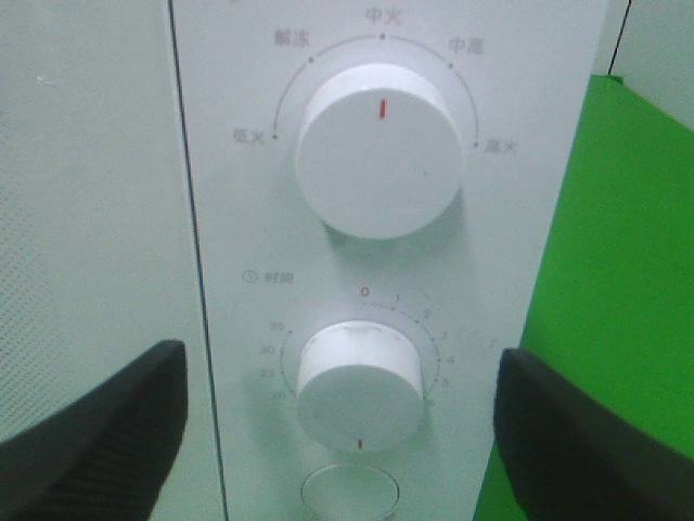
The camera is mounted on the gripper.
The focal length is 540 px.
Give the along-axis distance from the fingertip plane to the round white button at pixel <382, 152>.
It's 1.1 cm.
